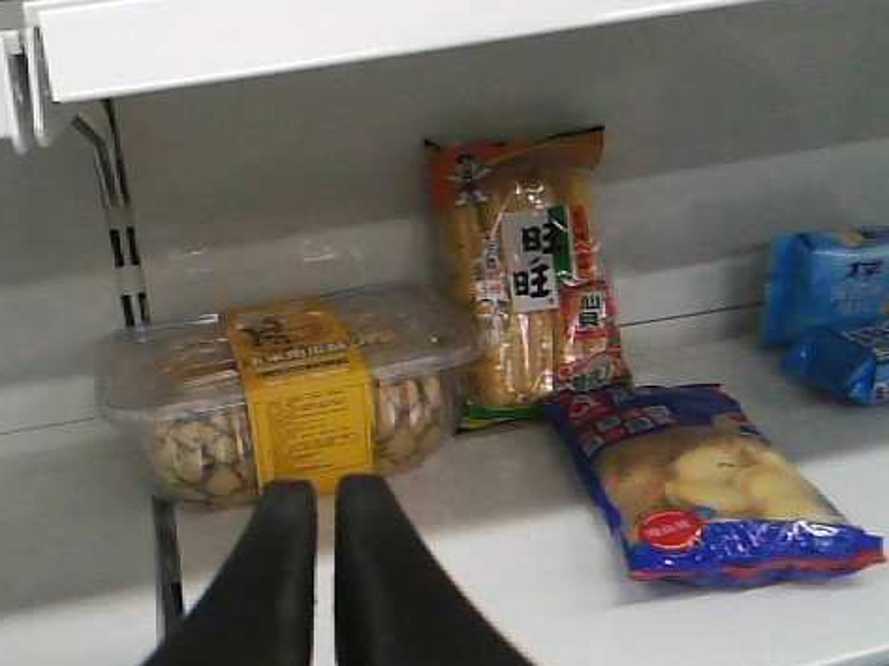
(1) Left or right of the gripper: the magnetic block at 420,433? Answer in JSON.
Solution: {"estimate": null}
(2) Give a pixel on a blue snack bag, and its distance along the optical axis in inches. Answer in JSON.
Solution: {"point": [705, 486], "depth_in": 19}
